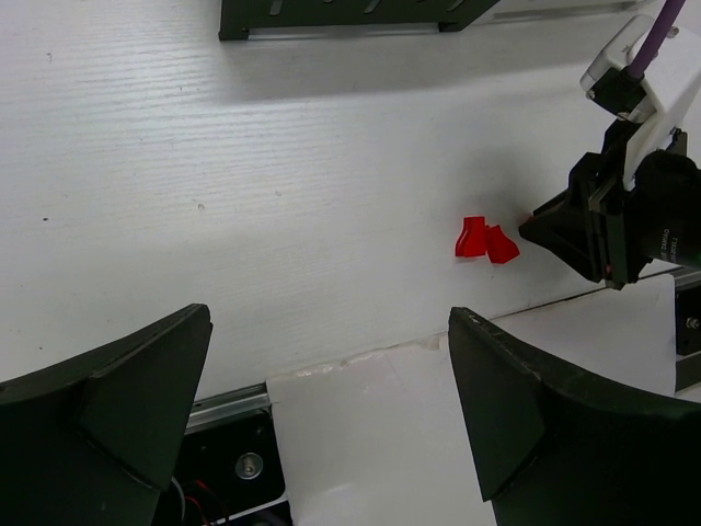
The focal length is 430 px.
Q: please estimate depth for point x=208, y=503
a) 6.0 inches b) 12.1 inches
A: b
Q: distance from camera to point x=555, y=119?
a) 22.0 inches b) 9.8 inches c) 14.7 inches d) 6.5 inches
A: c
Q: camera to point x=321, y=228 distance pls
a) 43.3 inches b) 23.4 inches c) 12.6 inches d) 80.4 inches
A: c
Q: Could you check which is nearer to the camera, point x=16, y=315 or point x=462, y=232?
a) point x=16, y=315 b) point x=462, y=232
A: a
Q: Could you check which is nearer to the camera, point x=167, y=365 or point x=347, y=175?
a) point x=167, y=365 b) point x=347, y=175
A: a
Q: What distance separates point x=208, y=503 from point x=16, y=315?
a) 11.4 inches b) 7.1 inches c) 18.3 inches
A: b
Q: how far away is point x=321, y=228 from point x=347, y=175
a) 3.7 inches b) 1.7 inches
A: b
